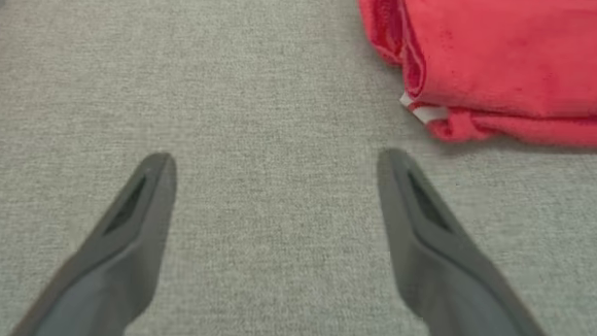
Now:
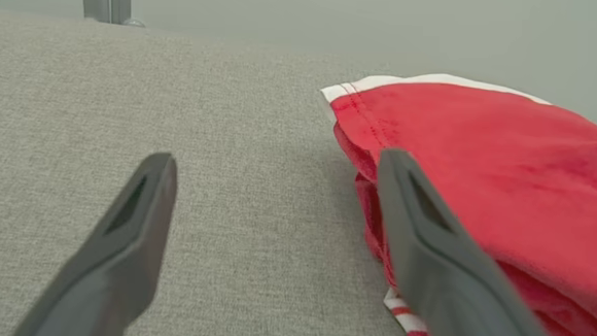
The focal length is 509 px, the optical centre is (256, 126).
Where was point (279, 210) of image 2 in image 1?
[286, 44]
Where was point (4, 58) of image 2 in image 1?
out of view
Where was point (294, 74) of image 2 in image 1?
out of view
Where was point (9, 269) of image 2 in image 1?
[21, 124]
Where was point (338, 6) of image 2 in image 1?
out of view
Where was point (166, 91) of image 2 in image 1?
out of view
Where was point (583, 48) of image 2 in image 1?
out of view
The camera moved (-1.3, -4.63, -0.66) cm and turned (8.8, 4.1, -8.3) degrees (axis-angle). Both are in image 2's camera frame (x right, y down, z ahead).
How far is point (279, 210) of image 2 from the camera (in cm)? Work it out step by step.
Match in image 1: (286, 44)
Lens distortion: small
Without the rotation = (286, 44) rotated by (-8.8, -4.1, 8.3) degrees = (255, 125)
Parallax in y = 125 - 210 = -85 px
Pixels from centre = 125 - 126 = -1 px
Depth = (focal length · move down - pixels from centre · move ahead) / parallax = (509 · (-4.63) - (-1) · (-0.66)) / (-85) = (-2356.67 - 0.66) / (-85) = -2357.33 / (-85) = 27.7 cm
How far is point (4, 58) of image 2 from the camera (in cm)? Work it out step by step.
Match in image 1: out of view, so can't triangulate
Depth ≈ 37.5 cm
